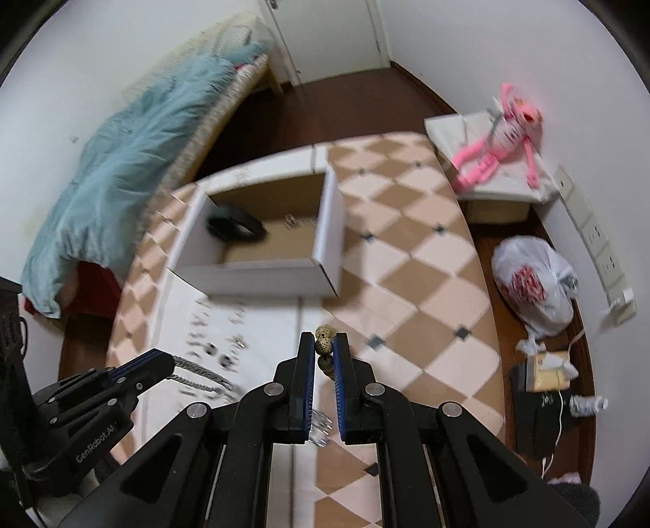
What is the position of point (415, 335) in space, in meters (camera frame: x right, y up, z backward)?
(0.085, -0.054, -0.215)

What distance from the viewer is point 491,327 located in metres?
0.20

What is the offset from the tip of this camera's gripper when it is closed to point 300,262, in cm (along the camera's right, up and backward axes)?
(-2.0, 4.8, -7.3)

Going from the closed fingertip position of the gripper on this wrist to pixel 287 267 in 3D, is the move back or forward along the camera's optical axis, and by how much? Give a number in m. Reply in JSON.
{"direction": "forward", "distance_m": 0.077}

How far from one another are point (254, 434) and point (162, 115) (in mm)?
967

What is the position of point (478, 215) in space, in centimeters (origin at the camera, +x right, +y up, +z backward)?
(46.2, 18.0, -62.5)

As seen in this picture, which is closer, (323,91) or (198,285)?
(198,285)

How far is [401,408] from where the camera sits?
6.5cm

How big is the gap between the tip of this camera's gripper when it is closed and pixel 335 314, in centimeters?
11.8

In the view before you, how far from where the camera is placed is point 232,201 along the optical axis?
30.5 cm

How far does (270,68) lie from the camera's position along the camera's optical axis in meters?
1.57

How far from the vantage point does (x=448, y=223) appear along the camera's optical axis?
0.851 feet

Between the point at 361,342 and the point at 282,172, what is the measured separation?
0.985ft

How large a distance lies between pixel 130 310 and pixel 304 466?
377 mm

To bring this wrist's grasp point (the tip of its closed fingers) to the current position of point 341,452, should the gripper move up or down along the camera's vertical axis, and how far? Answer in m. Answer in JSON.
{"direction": "down", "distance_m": 0.118}

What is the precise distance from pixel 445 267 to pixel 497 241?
620 millimetres

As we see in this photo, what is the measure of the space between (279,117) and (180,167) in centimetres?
120.9

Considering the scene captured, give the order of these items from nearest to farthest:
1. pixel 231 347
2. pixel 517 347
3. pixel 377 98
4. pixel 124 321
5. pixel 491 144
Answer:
pixel 231 347, pixel 124 321, pixel 517 347, pixel 491 144, pixel 377 98

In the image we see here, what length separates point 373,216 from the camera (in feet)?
0.96

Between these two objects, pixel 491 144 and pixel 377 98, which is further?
pixel 377 98

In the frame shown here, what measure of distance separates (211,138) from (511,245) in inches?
42.33

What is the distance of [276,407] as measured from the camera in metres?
0.07

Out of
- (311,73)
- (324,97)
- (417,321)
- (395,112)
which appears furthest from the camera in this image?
(311,73)

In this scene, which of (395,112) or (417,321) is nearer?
(417,321)

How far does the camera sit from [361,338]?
0.749 feet

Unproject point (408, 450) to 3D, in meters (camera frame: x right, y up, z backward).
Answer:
(0.021, -0.043, -0.048)

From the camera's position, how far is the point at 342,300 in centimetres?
25.2
